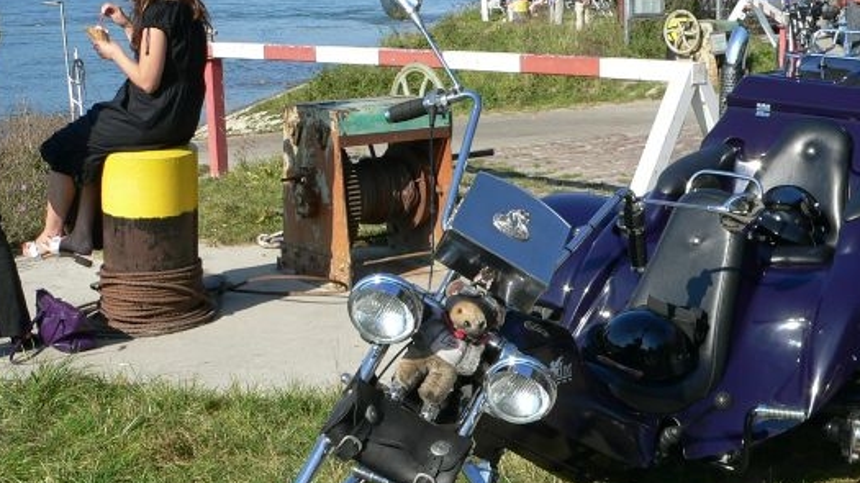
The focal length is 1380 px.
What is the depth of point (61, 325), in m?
6.465
